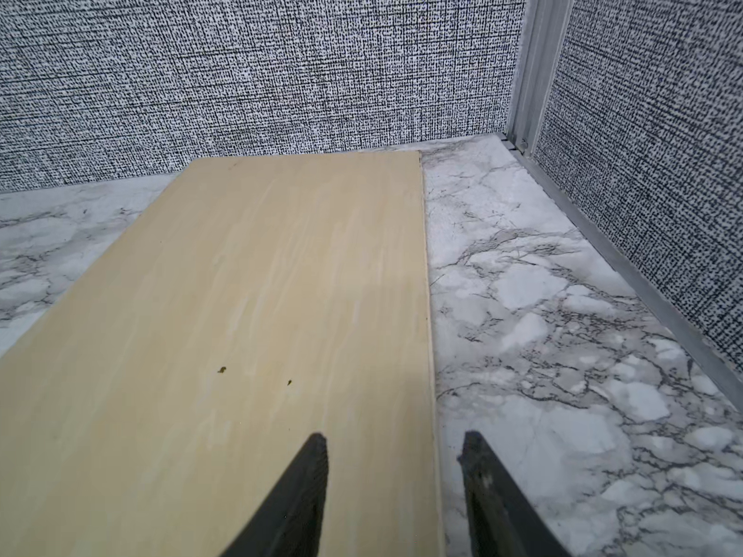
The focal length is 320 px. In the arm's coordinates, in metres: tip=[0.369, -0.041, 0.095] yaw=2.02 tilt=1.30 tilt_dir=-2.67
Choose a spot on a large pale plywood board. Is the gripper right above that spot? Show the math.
Large pale plywood board: pixel (126, 449)
Spot straight below the gripper: (406, 522)
Error right in the picture ≈ -0.154 m
Error up in the picture ≈ 0.030 m
Picture right, in the arm's axes = (cos(yaw), sin(yaw)) = (cos(2.02), sin(2.02)) = (-0.434, 0.901)
Picture up, in the arm's axes = (-sin(yaw), cos(yaw)) = (-0.901, -0.434)
Move = error right × picture right + error up × picture up = -0.154 × (-0.434, 0.901) + 0.030 × (-0.901, -0.434) = (0.040, -0.152) m
New position = tip + move = (0.369, -0.041) + (0.040, -0.152) = (0.409, -0.193) m
Distance to move = √(0.040² + (-0.152)²) = 0.157 m
Lined up (within 0.02 m)? 0.157 ≥ 0.02, so no
